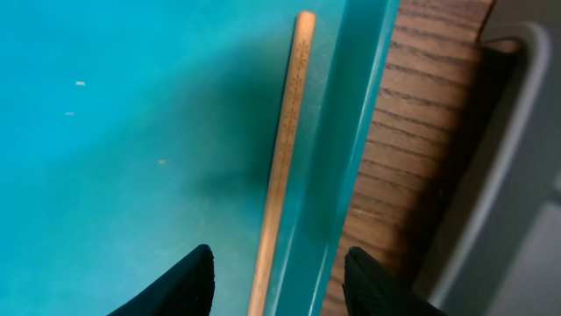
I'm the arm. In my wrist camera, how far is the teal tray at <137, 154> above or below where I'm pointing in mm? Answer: up: 21 millimetres
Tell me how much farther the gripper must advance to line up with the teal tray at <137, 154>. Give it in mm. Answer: roughly 40 millimetres
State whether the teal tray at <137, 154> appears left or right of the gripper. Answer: left
